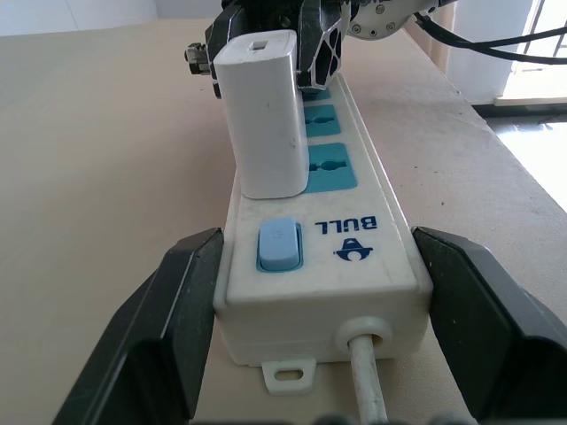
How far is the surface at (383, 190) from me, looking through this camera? approx. 11.6 centimetres
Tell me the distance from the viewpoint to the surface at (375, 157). approx. 13.3 centimetres
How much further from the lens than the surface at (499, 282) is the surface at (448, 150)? approx. 12.1 centimetres
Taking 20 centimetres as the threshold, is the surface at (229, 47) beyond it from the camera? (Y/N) N
